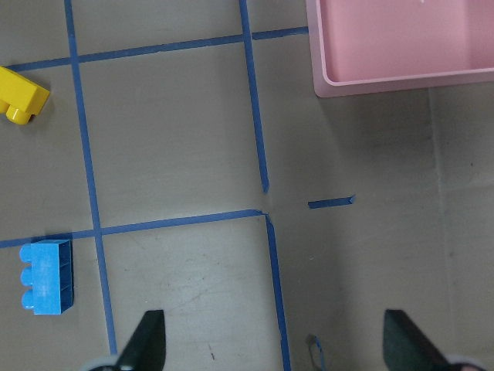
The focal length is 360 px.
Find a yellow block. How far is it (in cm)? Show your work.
Pixel: (18, 95)
Opposite edges: (5, 115), (26, 78)
Apparent size = √((26 − 5)² + (115 − 78)²) = 43 px
Real size ≈ 5.9 cm
Distance = focal length × real size ÷ apparent size = 360 × 5.9 ÷ 43 = 49.4 cm
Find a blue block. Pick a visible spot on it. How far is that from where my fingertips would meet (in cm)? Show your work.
Where the fingertips would meet: pixel (276, 315), depth ≈ 16.0 cm
Blue block: pixel (47, 275), depth ≈ 47.2 cm
Forward = object depth − fingertip depth = 47.2 − 16.0 = 31.2 cm
Right of the fingertips ≈ -27.9 cm
Down from the fingertips ≈ 5.9 cm
Total distance = √(forward² + right² + down²) = √(31.2² + (-27.9)² + 5.9²) = 42.3 cm
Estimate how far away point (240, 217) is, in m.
0.497
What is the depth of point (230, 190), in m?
0.497
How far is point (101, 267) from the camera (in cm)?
50.3
